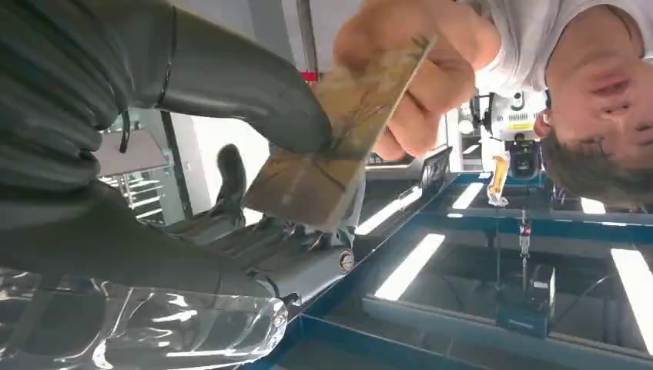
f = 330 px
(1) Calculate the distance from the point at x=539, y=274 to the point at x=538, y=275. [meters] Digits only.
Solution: 0.008
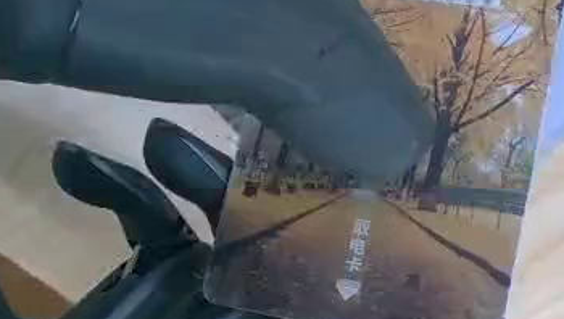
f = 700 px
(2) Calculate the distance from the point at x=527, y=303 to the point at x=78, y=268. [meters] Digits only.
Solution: 0.151
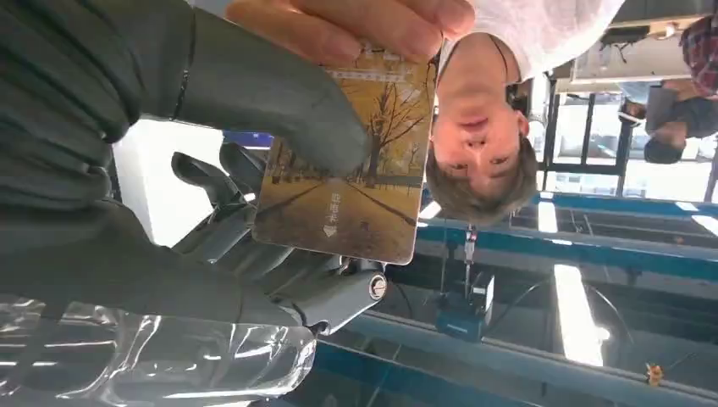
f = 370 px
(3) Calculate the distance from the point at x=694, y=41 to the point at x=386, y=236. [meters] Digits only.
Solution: 1.946
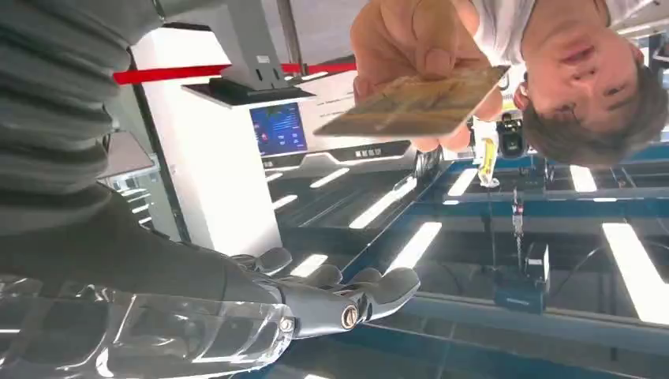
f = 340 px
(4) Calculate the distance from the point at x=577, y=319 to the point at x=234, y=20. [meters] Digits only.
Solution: 2.372
